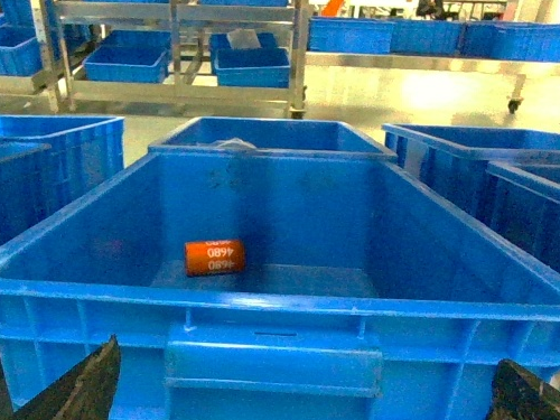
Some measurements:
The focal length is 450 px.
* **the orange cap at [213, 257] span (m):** 0.08
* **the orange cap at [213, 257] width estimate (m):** 0.04
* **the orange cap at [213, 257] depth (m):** 0.60
